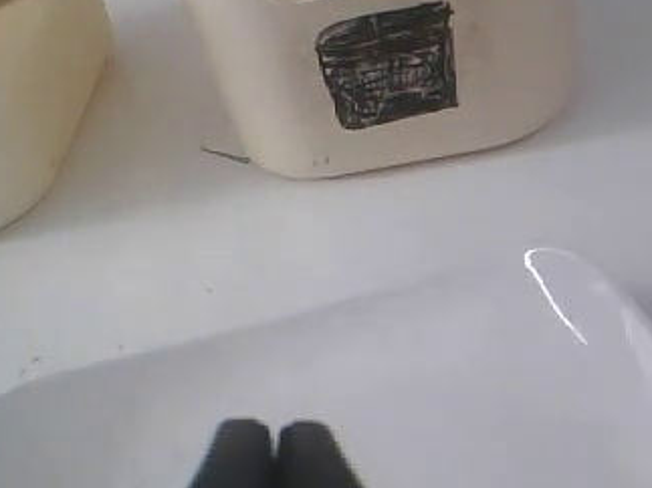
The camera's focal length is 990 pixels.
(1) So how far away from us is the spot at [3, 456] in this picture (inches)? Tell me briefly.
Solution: The camera is separated from the spot at [3, 456] by 13 in.
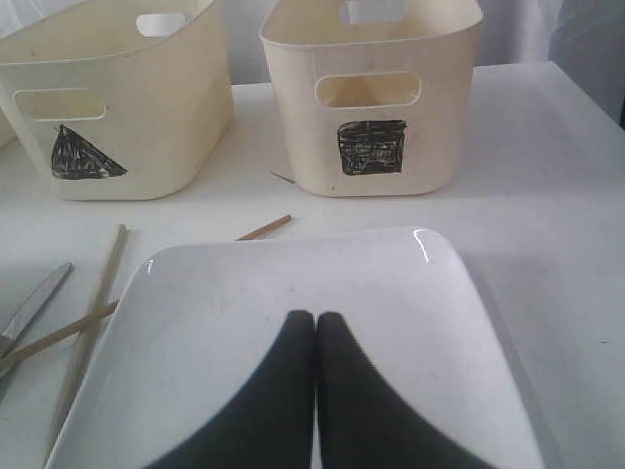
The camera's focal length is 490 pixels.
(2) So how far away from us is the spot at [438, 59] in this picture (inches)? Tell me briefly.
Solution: The camera is separated from the spot at [438, 59] by 12 in.
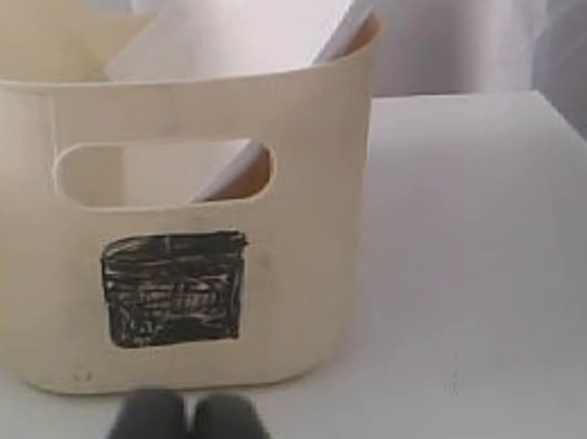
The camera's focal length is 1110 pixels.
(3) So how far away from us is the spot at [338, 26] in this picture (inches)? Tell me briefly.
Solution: The camera is separated from the spot at [338, 26] by 15 in.
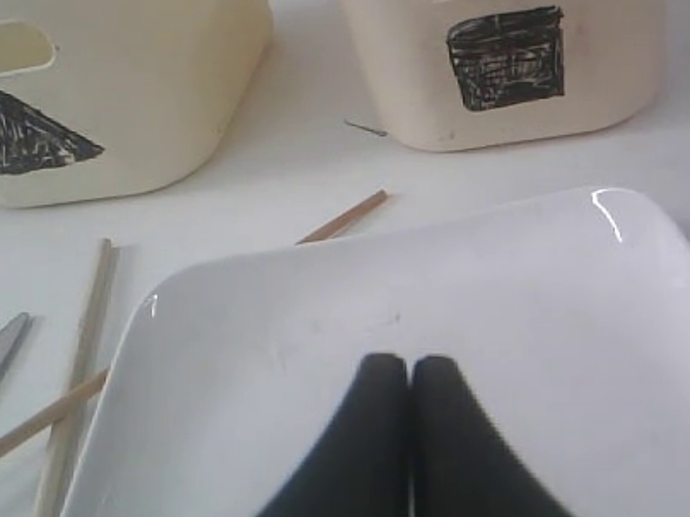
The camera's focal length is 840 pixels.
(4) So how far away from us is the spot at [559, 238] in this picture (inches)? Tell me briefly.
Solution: The camera is separated from the spot at [559, 238] by 13 in.
